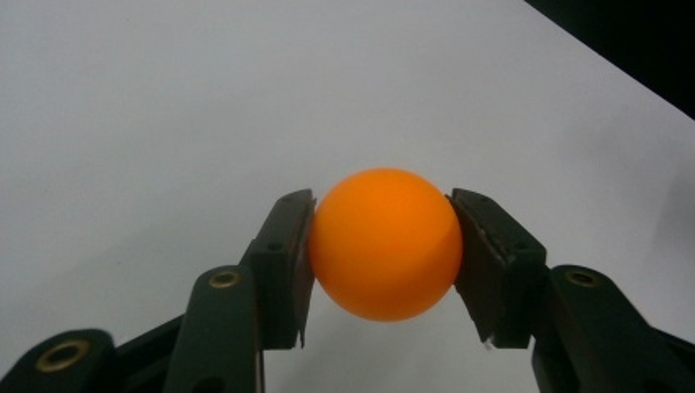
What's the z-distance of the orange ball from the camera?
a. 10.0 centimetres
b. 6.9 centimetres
b.
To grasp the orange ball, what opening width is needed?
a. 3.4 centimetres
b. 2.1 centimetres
a.
